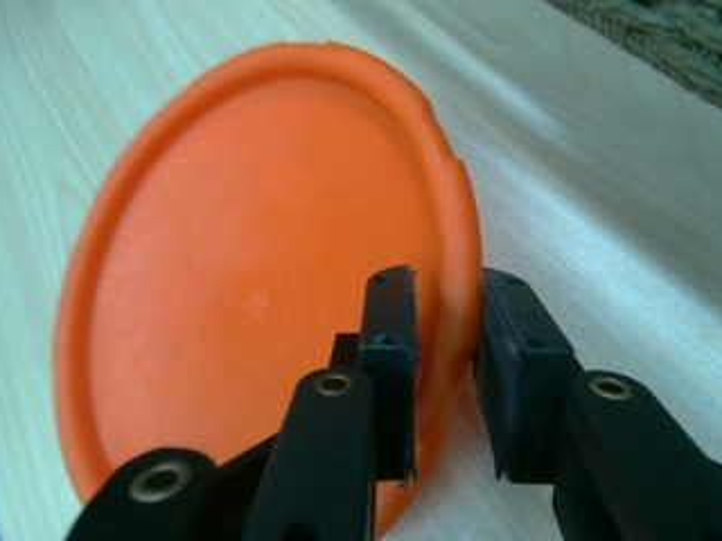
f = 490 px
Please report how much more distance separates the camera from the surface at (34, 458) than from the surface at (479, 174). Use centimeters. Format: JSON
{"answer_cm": 3.2}
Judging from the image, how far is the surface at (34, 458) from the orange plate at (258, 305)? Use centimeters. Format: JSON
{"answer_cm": 10.4}
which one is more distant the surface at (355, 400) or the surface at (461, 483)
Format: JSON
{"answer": "surface at (461, 483)"}
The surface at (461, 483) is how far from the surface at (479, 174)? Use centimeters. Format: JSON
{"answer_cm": 8.6}
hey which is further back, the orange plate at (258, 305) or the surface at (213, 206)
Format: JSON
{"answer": "surface at (213, 206)"}
